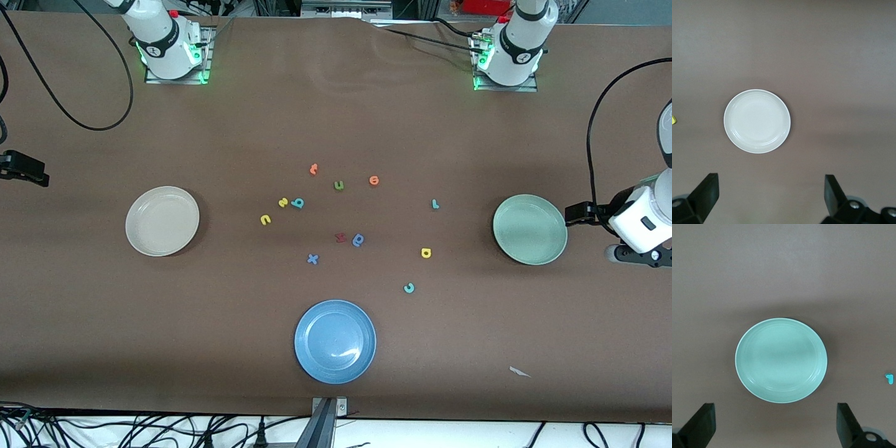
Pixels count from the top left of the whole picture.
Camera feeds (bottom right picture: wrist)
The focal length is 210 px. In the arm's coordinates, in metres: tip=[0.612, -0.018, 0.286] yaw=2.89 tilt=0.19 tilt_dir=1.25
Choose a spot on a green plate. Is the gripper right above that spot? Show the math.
Green plate: at (781, 360)
Where the gripper would land: (786, 322)
Error right in the image ~ -0.013 m
Error up in the image ~ -0.089 m
Image right, in the arm's axes = (cos(yaw), sin(yaw)) = (cos(2.89), sin(2.89)) = (-0.969, 0.249)
Image up, in the arm's axes = (-sin(yaw), cos(yaw)) = (-0.249, -0.969)
Move = error right * image right + error up * image up = -0.013 * (-0.969, 0.249) + (-0.089) * (-0.249, -0.969) = (0.035, 0.083) m
Goal = tip + move = (0.612, -0.018) + (0.035, 0.083) = (0.647, 0.065) m
Distance to move = sqrt(0.035**2 + 0.083**2) = 0.090 m
Lined up (within 0.02 m)? 0.090 >= 0.02, so no
